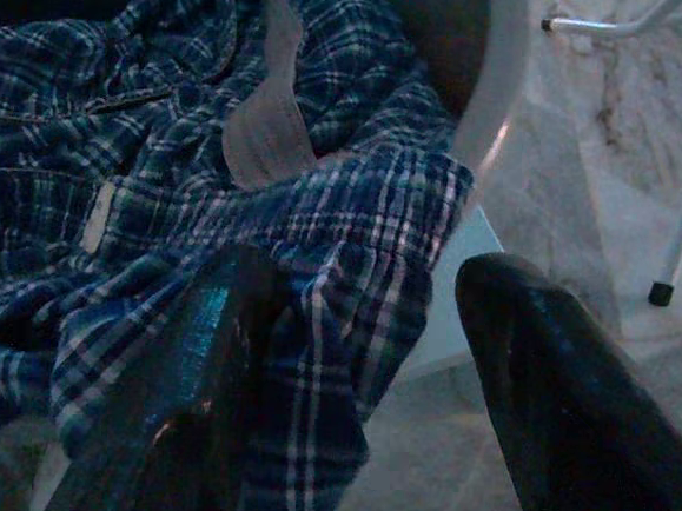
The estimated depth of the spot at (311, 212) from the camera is 11.4 centimeters.
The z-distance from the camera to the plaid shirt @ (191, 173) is 19.0 centimeters.
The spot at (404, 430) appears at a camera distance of 66.3 centimeters.
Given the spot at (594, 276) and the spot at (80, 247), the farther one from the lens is the spot at (594, 276).
